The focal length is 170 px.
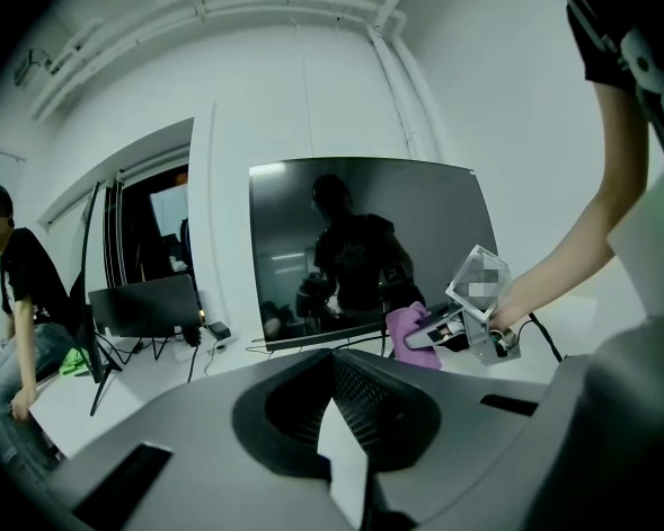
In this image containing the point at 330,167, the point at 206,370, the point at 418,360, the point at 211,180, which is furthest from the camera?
the point at 211,180

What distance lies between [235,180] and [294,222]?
564mm

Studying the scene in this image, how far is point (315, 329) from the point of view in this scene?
29.5 cm

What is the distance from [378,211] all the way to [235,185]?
64.5 centimetres

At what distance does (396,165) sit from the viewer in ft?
1.153

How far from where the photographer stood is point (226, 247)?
64.9 centimetres

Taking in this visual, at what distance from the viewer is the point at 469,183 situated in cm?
38.5

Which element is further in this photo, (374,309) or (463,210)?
(463,210)

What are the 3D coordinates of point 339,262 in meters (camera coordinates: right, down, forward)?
(0.015, -0.006, 0.312)

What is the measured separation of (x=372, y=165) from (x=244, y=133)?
0.703 metres

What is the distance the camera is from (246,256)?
667mm

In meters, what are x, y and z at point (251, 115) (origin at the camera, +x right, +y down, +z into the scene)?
(-0.396, -0.735, 0.626)

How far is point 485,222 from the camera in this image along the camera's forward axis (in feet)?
1.241

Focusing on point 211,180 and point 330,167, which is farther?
point 211,180

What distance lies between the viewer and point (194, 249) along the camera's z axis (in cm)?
60.7

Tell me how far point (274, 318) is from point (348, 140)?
0.851 m

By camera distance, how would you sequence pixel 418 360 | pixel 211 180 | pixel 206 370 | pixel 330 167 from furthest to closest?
pixel 211 180 > pixel 206 370 > pixel 330 167 > pixel 418 360

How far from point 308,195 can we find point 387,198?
0.166 meters

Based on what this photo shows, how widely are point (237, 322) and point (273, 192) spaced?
0.611 meters

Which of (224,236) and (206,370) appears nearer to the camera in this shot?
(206,370)

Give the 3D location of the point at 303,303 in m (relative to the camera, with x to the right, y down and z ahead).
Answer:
(-0.050, 0.069, 0.297)

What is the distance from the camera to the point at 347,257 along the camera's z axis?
12.40 inches

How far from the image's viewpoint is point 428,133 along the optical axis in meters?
0.794
